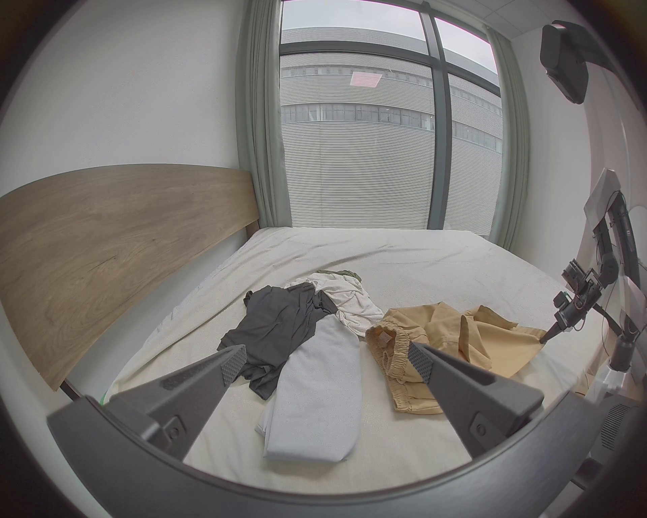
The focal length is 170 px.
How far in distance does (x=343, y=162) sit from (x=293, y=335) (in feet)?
4.57

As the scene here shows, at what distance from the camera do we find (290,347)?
35.2 cm

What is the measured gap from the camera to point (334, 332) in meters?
0.41

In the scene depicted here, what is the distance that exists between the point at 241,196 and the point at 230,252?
0.38 m

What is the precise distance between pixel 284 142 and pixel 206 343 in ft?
4.88

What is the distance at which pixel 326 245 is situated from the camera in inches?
39.42

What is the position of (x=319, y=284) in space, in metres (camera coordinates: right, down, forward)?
(-0.012, 0.083, 0.563)

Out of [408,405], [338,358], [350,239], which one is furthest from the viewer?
[350,239]

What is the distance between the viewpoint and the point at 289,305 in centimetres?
48.1

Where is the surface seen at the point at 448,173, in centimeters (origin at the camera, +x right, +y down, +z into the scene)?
(109.8, -74.4, 123.3)

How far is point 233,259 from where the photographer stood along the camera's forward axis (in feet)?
2.71

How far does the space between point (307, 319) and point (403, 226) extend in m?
1.45

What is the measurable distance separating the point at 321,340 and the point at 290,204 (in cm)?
129.3

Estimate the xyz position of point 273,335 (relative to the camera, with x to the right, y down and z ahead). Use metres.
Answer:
(-0.115, 0.178, 0.378)

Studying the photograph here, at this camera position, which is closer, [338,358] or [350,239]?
[338,358]

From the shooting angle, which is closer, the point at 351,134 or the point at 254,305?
the point at 254,305

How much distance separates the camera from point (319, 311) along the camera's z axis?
47.0 centimetres

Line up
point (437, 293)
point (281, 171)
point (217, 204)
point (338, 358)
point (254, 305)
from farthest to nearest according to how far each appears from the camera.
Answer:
point (281, 171), point (217, 204), point (437, 293), point (254, 305), point (338, 358)

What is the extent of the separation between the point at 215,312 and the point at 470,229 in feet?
7.00

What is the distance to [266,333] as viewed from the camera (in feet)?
1.25

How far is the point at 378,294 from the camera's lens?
1.901 feet

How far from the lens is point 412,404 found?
239 millimetres

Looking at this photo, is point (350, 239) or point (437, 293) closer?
point (437, 293)
